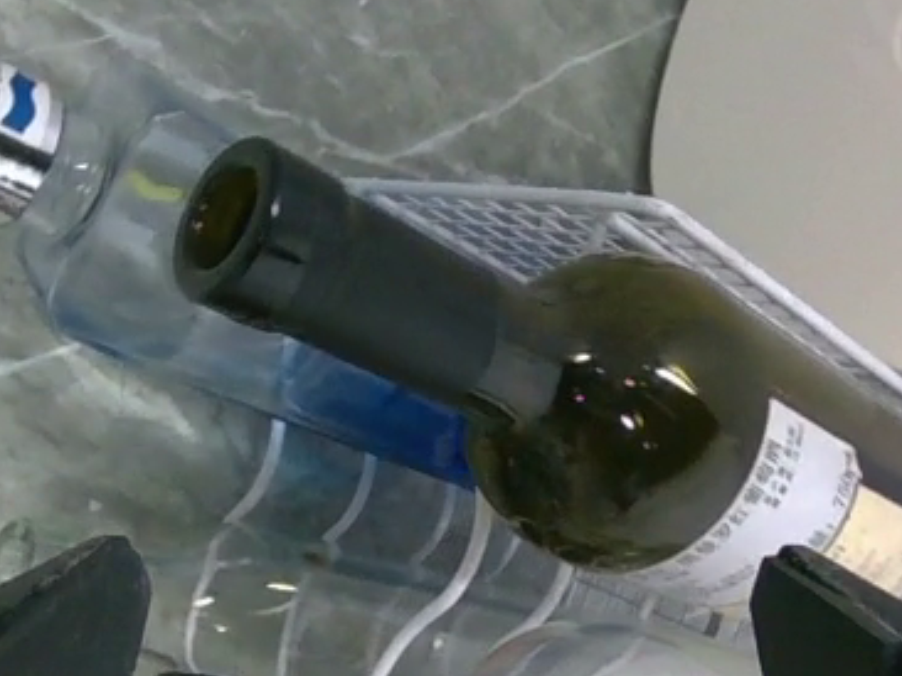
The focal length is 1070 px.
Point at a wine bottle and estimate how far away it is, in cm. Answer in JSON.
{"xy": [681, 447], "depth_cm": 22.4}
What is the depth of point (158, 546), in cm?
34.1
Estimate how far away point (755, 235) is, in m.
0.379
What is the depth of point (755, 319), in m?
0.243
